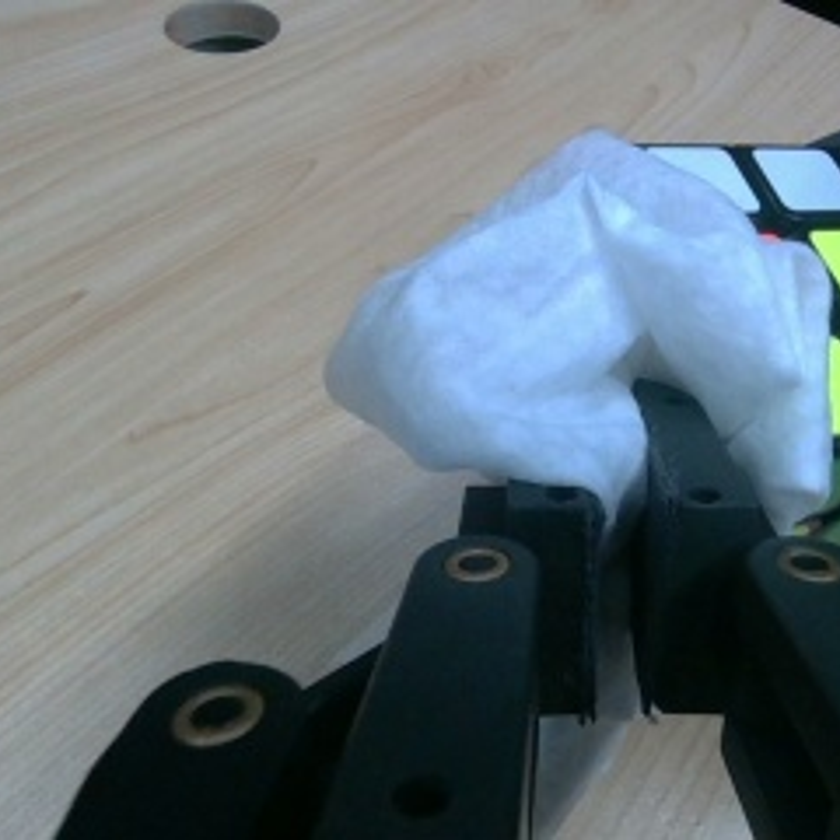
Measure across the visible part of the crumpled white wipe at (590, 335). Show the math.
Actual span ≈ 5.5 cm
Edges: (424, 256), (831, 451)
Span in pixels = sqrt((831 - 424)^2 + (451 - 256)^2) = 451 px
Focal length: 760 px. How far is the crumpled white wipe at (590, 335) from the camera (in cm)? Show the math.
Depth = focal length * actual span / span in pixels = 760 * 5.5 / 451 = 9.3 cm
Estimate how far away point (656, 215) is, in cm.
9.7
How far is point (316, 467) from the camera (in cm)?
20.8
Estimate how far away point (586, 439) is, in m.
0.089
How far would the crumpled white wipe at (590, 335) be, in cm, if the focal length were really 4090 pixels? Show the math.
Depth = focal length * actual span / span in pixels = 4090 * 5.5 / 451 = 49.9 cm
